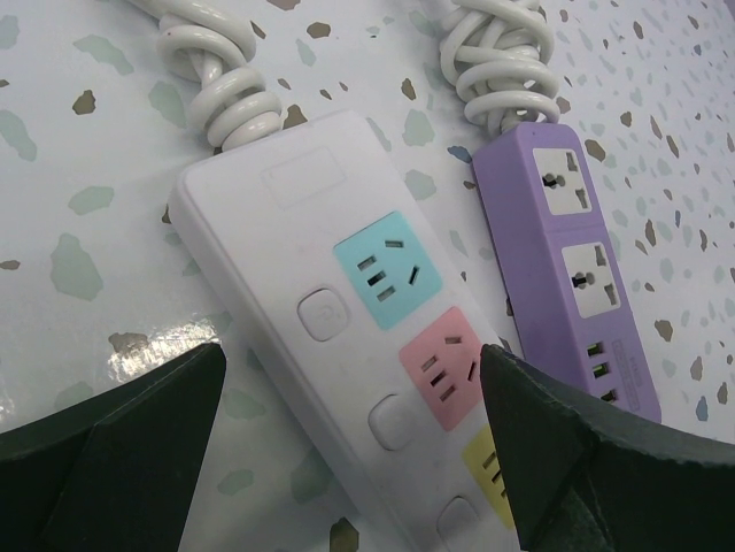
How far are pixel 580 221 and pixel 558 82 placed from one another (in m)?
0.07

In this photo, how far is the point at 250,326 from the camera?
138 millimetres

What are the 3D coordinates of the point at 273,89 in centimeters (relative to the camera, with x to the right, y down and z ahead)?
(-4.4, -8.2, 19.2)

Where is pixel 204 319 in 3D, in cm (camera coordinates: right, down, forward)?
(-5.9, 1.4, 15.5)

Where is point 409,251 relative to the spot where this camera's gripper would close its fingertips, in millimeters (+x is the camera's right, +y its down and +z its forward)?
(21, -35, 13)

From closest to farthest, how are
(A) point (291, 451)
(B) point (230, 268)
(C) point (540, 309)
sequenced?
(B) point (230, 268), (A) point (291, 451), (C) point (540, 309)

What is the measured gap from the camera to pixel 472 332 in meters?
0.17

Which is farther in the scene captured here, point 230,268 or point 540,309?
point 540,309

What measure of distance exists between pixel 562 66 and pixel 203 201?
287mm

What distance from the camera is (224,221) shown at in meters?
0.13

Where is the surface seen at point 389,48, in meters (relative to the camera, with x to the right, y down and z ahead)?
(0.008, -0.121, 0.233)

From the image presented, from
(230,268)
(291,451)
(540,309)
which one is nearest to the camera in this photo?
(230,268)

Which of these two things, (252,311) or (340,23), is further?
(340,23)

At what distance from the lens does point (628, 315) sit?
220 mm

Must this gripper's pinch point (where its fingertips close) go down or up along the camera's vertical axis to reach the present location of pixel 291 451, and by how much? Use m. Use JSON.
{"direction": "down", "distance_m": 0.036}

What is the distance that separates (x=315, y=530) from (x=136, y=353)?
0.09 m

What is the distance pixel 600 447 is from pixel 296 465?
0.373 ft

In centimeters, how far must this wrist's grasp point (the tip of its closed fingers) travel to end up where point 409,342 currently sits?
2.1

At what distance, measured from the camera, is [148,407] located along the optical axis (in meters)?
0.10

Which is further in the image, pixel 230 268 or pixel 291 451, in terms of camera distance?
pixel 291 451

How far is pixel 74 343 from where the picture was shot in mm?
134

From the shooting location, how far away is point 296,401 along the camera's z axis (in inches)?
5.60

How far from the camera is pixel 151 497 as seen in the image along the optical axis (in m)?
0.10

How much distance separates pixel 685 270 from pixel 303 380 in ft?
1.03

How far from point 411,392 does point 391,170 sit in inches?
3.14

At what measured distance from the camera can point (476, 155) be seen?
233mm

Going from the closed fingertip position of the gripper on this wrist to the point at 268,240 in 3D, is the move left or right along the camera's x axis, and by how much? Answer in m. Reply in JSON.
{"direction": "left", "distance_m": 0.024}
